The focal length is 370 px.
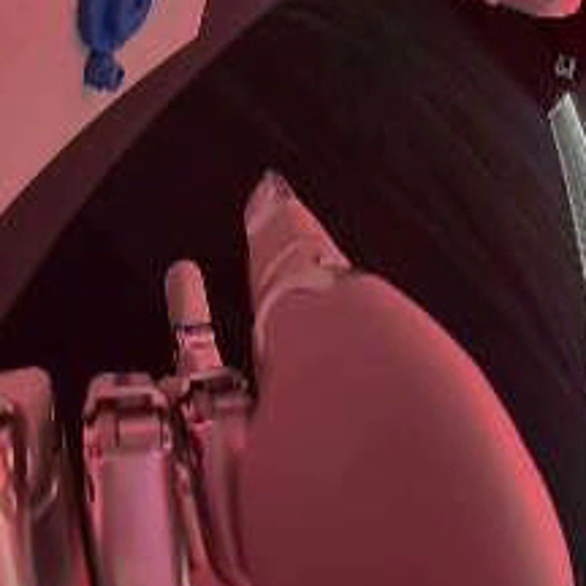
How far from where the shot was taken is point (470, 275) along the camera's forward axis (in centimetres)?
106.3

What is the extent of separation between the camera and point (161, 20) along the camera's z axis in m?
0.263

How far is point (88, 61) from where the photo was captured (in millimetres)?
200

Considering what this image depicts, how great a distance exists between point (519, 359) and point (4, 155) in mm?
1276

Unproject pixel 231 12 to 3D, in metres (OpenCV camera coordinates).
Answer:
(-0.077, -0.294, 0.425)

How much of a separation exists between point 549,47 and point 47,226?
9.815 ft

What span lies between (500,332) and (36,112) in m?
1.193

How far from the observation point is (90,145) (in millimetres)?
281

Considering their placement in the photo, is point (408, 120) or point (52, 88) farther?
point (408, 120)

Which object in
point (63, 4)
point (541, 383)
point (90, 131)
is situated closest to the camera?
point (63, 4)

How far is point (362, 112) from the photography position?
3.655 ft

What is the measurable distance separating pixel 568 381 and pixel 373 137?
1.028m

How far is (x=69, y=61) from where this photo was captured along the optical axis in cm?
18.4

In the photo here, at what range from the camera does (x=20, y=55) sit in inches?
5.62

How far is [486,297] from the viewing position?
41.92 inches

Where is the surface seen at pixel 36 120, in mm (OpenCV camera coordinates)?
(-154, -87, 181)

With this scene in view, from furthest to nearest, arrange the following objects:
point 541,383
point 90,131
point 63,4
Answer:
point 541,383 > point 90,131 > point 63,4

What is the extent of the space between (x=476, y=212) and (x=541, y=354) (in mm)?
464

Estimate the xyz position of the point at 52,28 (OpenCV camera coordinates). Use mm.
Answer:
(-129, -119, 156)

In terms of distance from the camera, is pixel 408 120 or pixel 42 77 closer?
pixel 42 77

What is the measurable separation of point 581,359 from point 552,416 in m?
0.415

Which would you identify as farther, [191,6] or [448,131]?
[448,131]

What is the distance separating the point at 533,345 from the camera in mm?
1102
